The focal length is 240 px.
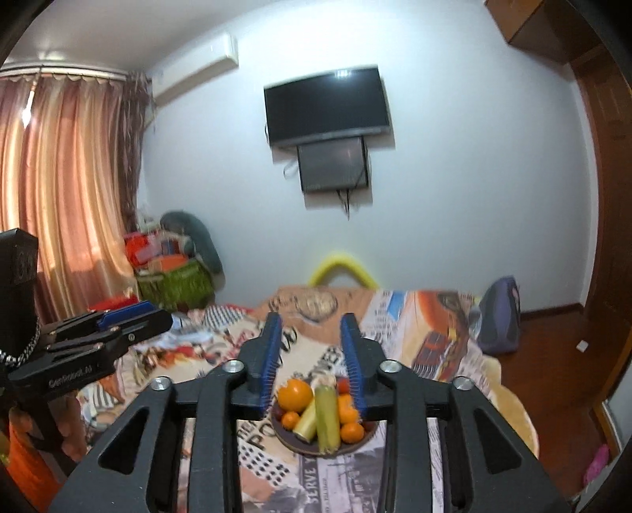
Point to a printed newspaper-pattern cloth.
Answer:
(316, 482)

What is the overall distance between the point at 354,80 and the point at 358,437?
1.573 m

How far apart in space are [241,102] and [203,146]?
0.445 metres

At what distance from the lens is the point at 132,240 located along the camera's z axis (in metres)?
1.534

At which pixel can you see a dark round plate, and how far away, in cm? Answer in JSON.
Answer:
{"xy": [292, 444], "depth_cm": 31.1}

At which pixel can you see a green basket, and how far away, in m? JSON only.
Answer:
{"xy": [174, 284], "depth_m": 1.451}

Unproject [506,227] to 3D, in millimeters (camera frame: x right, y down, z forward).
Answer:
(1245, -212, 1153)

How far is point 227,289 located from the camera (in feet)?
6.057

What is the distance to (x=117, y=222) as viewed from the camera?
1.471m

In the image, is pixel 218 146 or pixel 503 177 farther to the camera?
pixel 218 146

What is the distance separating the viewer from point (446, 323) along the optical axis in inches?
22.19

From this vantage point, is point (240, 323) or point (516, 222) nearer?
point (240, 323)

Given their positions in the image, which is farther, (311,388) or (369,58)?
(369,58)

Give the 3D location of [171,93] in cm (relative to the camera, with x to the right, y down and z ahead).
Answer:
(-115.8, -142.1, 145.8)

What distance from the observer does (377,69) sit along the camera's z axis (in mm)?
1060

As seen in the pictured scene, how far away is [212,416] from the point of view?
2.22 inches

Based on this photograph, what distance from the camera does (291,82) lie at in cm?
122.0

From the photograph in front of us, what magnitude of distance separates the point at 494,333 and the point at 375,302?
94.5cm

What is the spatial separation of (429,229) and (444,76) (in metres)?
1.007

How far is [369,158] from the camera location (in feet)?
4.288

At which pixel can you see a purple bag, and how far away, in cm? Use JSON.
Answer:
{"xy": [500, 316], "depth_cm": 106.1}
